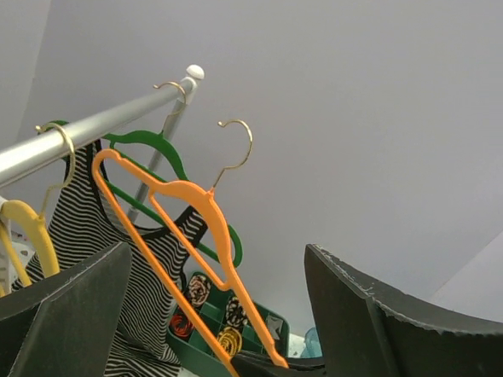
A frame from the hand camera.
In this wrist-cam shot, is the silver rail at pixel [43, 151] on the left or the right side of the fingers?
left
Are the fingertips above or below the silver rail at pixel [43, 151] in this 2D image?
below
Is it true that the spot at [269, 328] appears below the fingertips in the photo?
yes
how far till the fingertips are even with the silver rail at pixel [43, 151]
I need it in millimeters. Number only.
87
